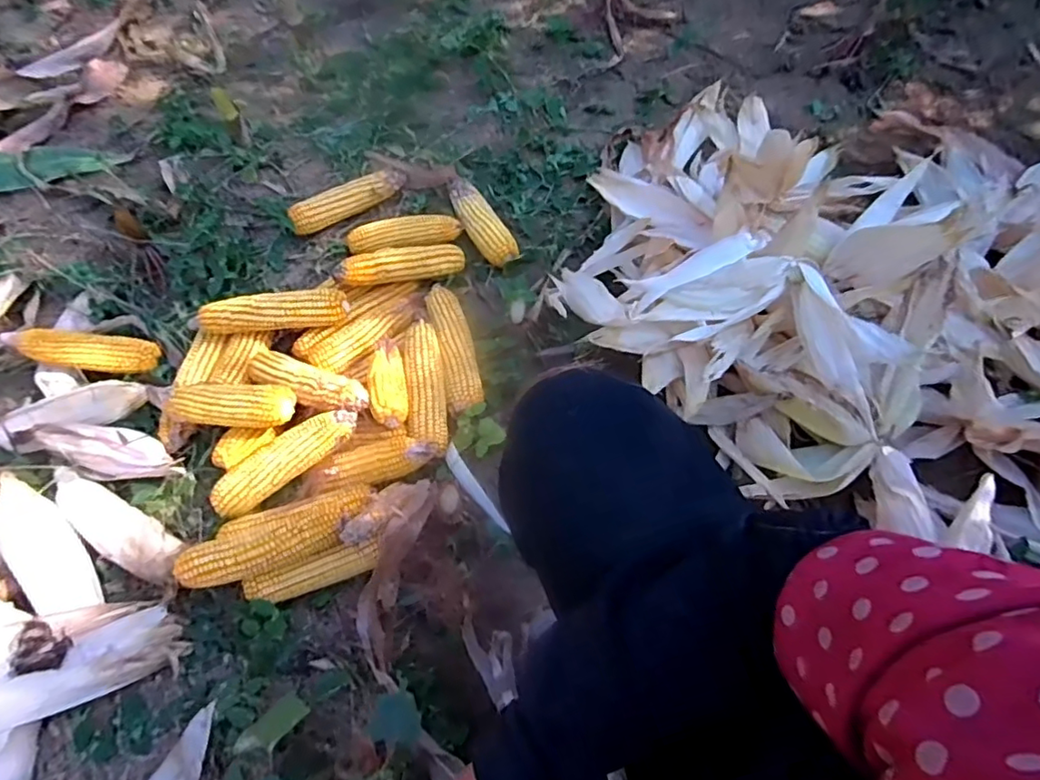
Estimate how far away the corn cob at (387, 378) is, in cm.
78.3
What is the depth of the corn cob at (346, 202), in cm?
101.4
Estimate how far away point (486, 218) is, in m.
0.95
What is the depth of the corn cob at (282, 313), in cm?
83.3
